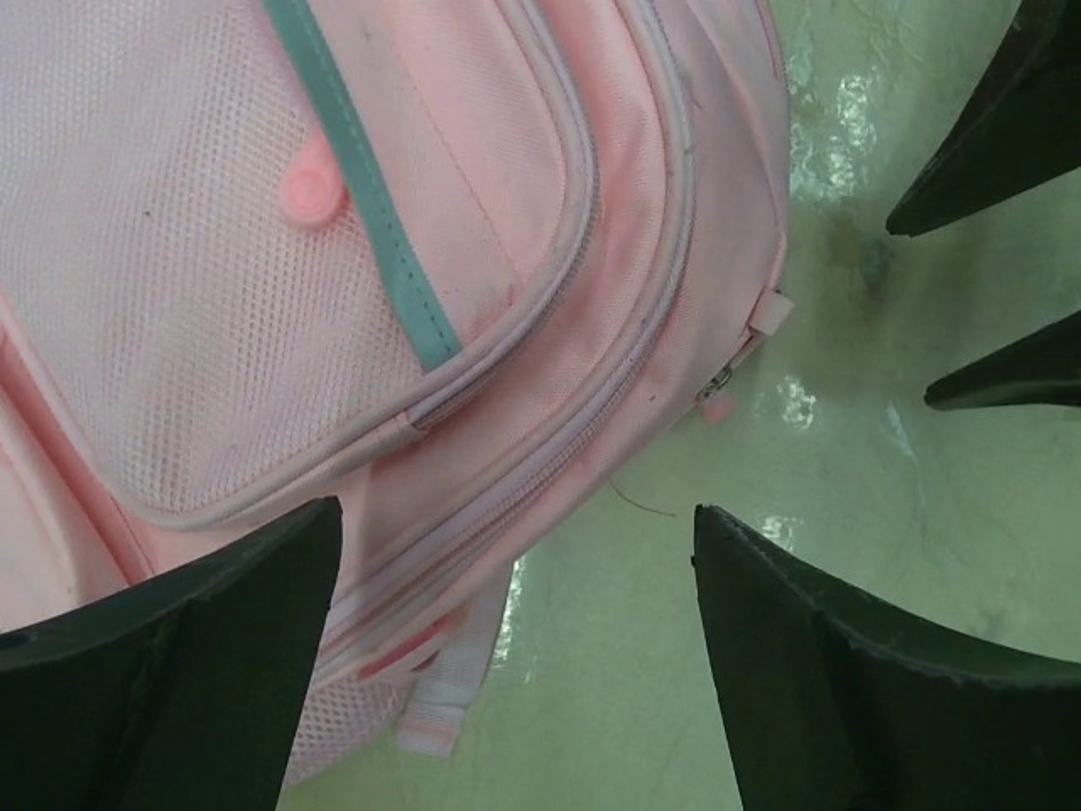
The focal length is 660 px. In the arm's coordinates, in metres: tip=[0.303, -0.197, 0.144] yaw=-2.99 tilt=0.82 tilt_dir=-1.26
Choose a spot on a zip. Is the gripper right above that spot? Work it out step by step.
Zip: at (475, 527)
Spot straight below the gripper: (527, 507)
Error right in the picture ≈ -0.013 m
Error up in the picture ≈ -0.005 m
Picture right, in the arm's axes = (cos(yaw), sin(yaw)) = (cos(-2.99), sin(-2.99)) = (-0.989, -0.151)
Picture up, in the arm's axes = (-sin(yaw), cos(yaw)) = (0.151, -0.989)
Move = error right × picture right + error up × picture up = -0.013 × (-0.989, -0.151) + (-0.005) × (0.151, -0.989) = (0.012, 0.007) m
Goal = tip + move = (0.303, -0.197) + (0.012, 0.007) = (0.315, -0.190) m
Length of the move = √(0.012² + 0.007²) = 0.014 m
Lined up (within 0.02 m)? 0.014 < 0.02, so yes
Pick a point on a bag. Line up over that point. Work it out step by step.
Bag: at (407, 261)
Spot straight below the gripper: (527, 507)
Error right in the picture ≈ -0.025 m
Error up in the picture ≈ 0.057 m
Picture right, in the arm's axes = (cos(yaw), sin(yaw)) = (cos(-2.99), sin(-2.99)) = (-0.989, -0.151)
Picture up, in the arm's axes = (-sin(yaw), cos(yaw)) = (0.151, -0.989)
Move = error right × picture right + error up × picture up = -0.025 × (-0.989, -0.151) + 0.057 × (0.151, -0.989) = (0.033, -0.053) m
Goal = tip + move = (0.303, -0.197) + (0.033, -0.053) = (0.336, -0.250) m
Length of the move = √(0.033² + (-0.053)²) = 0.062 m
Lined up already (within 0.02 m)? 0.062 ≥ 0.02, so no
